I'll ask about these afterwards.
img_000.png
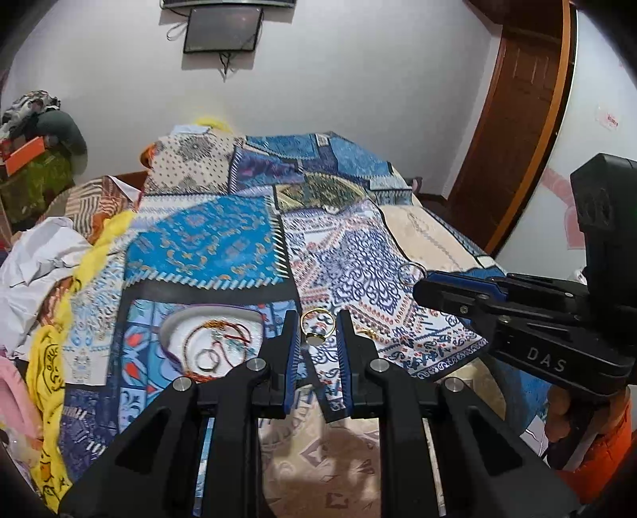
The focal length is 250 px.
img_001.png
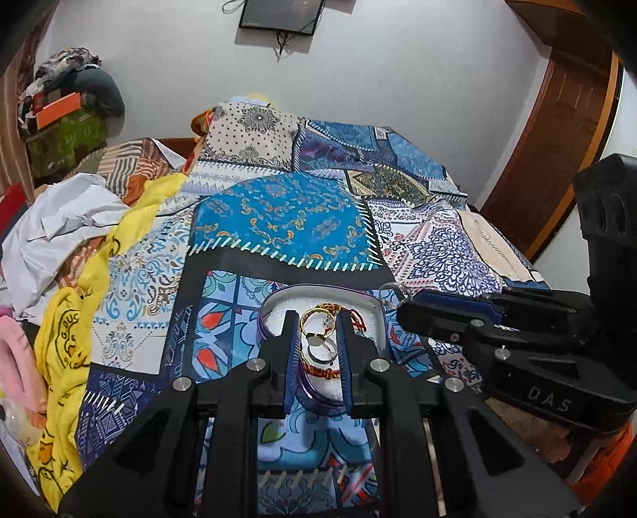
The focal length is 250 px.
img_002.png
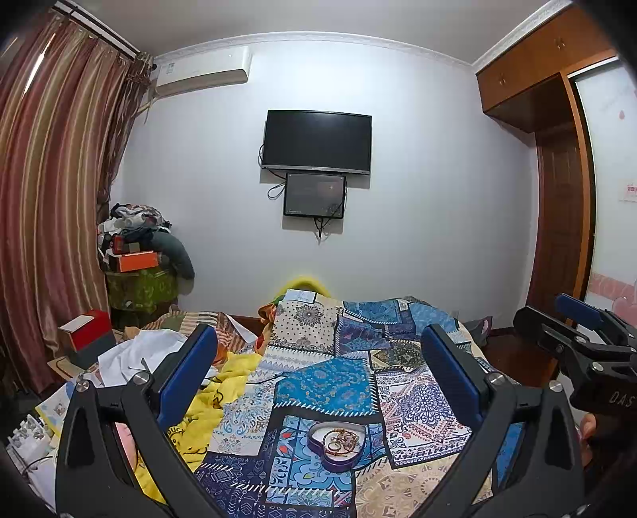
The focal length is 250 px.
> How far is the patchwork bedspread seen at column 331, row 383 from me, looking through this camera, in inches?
20.2
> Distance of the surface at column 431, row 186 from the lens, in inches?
64.3
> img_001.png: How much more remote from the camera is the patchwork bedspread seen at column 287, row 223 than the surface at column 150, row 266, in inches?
3.3
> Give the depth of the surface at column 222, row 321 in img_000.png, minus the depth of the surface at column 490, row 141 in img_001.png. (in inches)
-51.7
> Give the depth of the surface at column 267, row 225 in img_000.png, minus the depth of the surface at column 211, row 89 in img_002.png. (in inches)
-44.8
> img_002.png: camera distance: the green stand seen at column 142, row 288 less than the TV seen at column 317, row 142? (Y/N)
Y.
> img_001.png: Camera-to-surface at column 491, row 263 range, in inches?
11.8
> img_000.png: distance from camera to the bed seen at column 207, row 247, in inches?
12.1
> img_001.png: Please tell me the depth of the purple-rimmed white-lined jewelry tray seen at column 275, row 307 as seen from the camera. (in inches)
7.0
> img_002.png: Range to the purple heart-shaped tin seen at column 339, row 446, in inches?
12.2
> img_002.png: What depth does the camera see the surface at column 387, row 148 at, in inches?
62.7
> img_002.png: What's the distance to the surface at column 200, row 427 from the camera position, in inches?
15.6
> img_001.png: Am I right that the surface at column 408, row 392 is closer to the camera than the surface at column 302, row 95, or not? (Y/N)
Y.
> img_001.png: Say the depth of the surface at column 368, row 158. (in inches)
26.8
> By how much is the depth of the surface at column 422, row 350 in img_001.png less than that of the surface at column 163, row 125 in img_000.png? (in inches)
35.5
